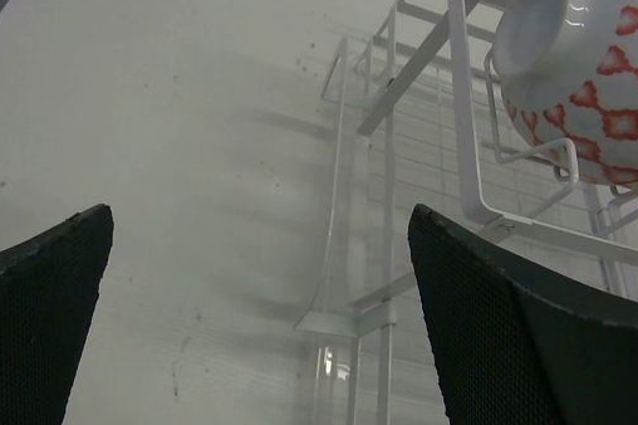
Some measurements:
Q: What's the depth to the red-patterned round bowl near (x=584, y=42)? Round it.
A: 8 inches.
Q: fingertips—the dish rack near (x=426, y=135) distance? Round it.
A: Around 17 inches to the dish rack near (x=426, y=135).
Q: what's the side-to-side gap from the fingers to the red-patterned round bowl near (x=584, y=42)
Round it.
A: 5 inches right, approximately.
